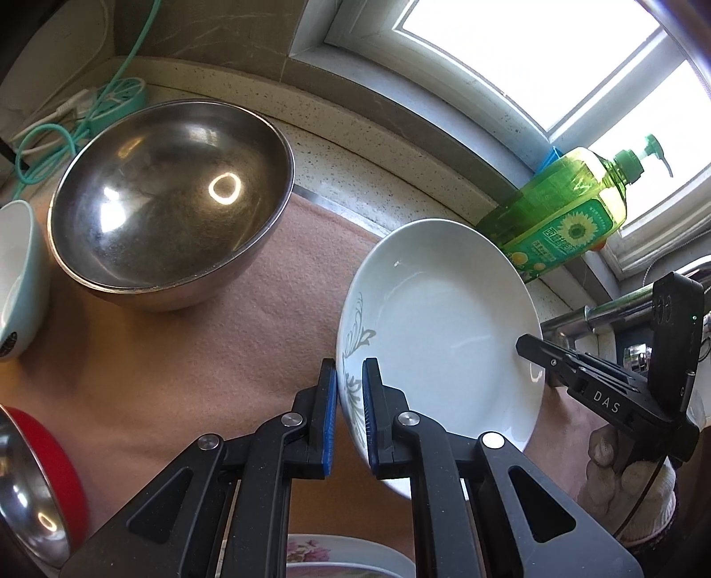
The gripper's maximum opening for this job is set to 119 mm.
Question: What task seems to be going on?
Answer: Gripping or moving a white plate

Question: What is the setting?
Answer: It looks like a kitchen counter beside a window.

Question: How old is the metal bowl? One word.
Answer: Unknown

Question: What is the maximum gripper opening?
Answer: The maximum gripper opening is 119 mm.

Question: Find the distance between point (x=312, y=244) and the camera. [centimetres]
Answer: Roughly 20.3 centimetres.

